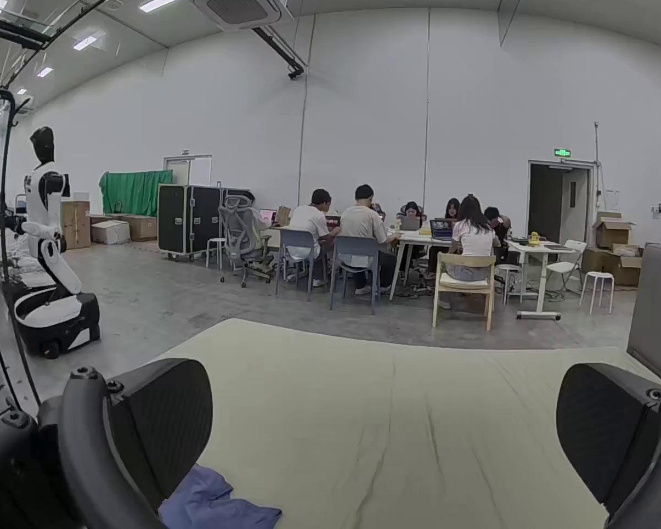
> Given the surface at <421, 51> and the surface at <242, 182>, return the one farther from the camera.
the surface at <242, 182>
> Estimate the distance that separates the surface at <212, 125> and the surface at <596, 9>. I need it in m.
approx. 9.23 m
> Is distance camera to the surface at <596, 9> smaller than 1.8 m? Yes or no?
no
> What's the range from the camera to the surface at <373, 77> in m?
approx. 5.54 m
